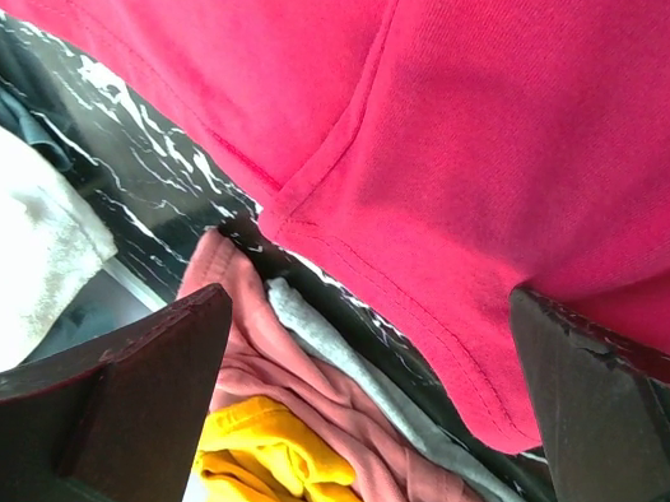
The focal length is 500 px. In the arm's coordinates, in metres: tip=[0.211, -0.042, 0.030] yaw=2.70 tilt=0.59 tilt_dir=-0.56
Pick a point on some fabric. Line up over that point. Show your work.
Fabric: at (269, 473)
Spot straight below the gripper: (401, 259)
Gap right in the image ≈ -0.036 m
Gap up in the image ≈ -0.134 m
Image right, in the arm's axes = (cos(yaw), sin(yaw)) = (cos(2.70), sin(2.70)) = (-0.904, 0.427)
Image up, in the arm's axes = (-sin(yaw), cos(yaw)) = (-0.427, -0.904)
Move = gap right × image right + gap up × image up = -0.036 × (-0.904, 0.427) + (-0.134) × (-0.427, -0.904) = (0.090, 0.106) m
Goal = tip + move = (0.211, -0.042) + (0.090, 0.106) = (0.301, 0.064) m
Distance to move = √(0.090² + 0.106²) = 0.139 m
Lined up before the move (within 0.02 m)? 0.139 ≥ 0.02, so no
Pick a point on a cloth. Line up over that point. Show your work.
Cloth: at (501, 105)
Spot straight below the gripper: (401, 259)
Gap right in the image ≈ 0.020 m
Gap up in the image ≈ 0.060 m
Image right, in the arm's axes = (cos(yaw), sin(yaw)) = (cos(2.70), sin(2.70)) = (-0.904, 0.427)
Image up, in the arm's axes = (-sin(yaw), cos(yaw)) = (-0.427, -0.904)
Move = gap right × image right + gap up × image up = 0.020 × (-0.904, 0.427) + 0.060 × (-0.427, -0.904) = (-0.044, -0.046) m
Goal = tip + move = (0.211, -0.042) + (-0.044, -0.046) = (0.167, -0.088) m
Distance to move = √((-0.044)² + (-0.046)²) = 0.064 m
Lined up before the move (within 0.02 m)? 0.064 ≥ 0.02, so no
